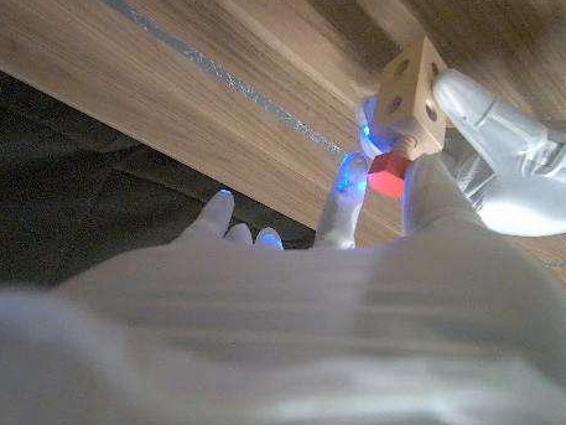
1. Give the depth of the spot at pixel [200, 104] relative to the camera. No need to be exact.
Around 41cm
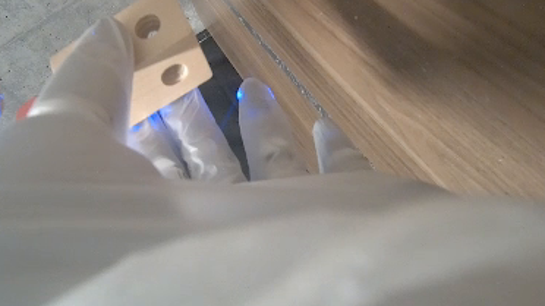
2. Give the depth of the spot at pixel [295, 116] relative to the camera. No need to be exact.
Around 48cm
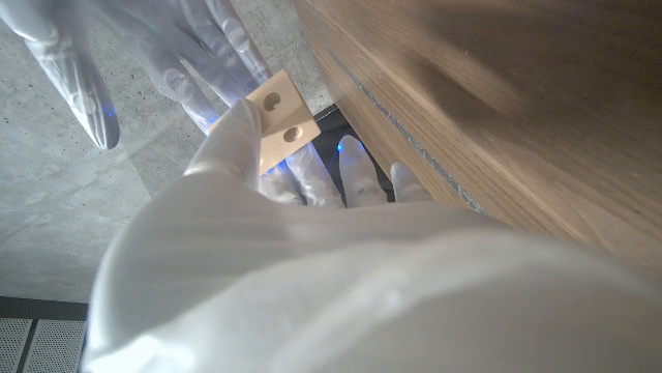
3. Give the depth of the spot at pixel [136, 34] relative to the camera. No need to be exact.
Around 17cm
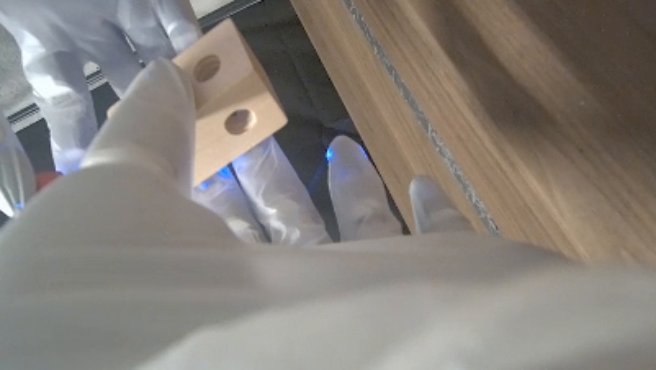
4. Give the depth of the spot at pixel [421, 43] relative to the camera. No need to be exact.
Around 27cm
